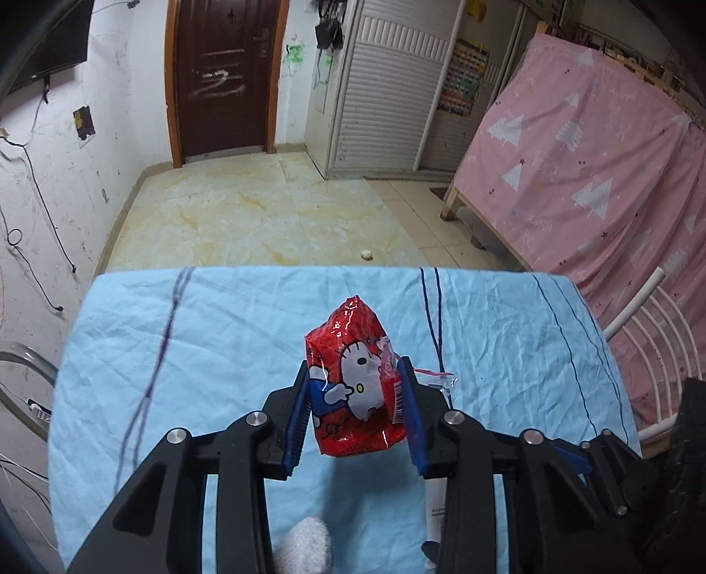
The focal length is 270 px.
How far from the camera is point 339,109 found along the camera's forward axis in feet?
4.58

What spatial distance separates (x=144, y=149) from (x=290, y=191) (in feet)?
4.56

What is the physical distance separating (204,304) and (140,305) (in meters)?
0.06

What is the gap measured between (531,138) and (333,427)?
1570mm

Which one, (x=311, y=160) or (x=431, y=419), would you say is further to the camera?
(x=311, y=160)

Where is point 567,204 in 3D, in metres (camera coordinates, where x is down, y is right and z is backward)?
(-0.465, 1.024, -0.944)

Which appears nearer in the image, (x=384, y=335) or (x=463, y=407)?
(x=384, y=335)

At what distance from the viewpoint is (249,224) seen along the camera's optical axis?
1.39 meters

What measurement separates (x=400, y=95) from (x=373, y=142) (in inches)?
16.22

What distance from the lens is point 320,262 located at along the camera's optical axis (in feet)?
4.22

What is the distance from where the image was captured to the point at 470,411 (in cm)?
16.8

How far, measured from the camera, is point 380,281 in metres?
0.23

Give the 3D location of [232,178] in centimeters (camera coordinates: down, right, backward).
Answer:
(-88.6, -88.0, -167.4)

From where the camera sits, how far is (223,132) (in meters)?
1.71

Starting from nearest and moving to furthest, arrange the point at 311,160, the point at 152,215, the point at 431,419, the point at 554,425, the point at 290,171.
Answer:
1. the point at 431,419
2. the point at 554,425
3. the point at 152,215
4. the point at 290,171
5. the point at 311,160

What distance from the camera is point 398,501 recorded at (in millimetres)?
124

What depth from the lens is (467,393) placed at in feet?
0.58

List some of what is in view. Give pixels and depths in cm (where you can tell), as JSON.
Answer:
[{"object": "white wire rack", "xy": [649, 317]}, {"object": "crumpled red snack wrapper", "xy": [353, 388], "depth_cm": 10.1}, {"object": "pink-covered bed", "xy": [595, 176]}]
